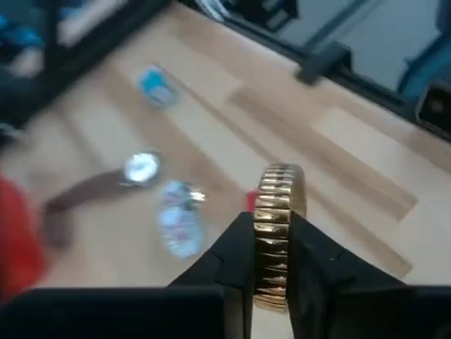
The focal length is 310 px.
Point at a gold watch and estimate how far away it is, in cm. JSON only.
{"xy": [281, 187], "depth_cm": 9.8}
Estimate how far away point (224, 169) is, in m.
0.293
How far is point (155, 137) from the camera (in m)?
0.341
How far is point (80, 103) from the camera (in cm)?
41.8
